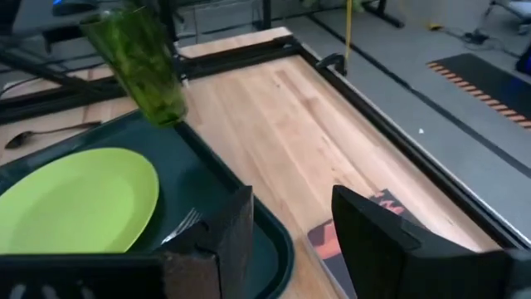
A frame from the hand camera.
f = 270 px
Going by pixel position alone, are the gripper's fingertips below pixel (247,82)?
yes
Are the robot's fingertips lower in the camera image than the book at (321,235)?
no
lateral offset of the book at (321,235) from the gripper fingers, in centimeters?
5.7 centimeters to the right
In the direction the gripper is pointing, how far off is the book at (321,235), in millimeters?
around 207 millimeters
